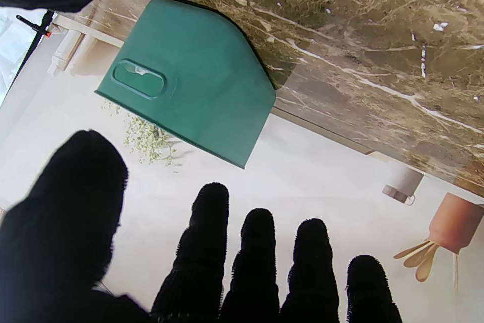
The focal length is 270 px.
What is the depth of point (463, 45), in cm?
17.8
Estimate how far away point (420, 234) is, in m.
0.54
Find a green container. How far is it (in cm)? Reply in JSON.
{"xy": [186, 79], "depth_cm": 29.9}
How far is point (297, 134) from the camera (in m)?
0.65
